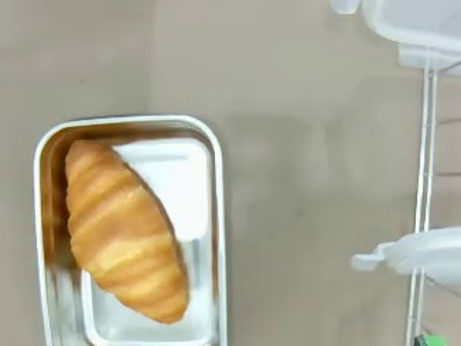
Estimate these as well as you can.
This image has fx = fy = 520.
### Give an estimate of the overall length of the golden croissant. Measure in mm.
132

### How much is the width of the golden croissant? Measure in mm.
69

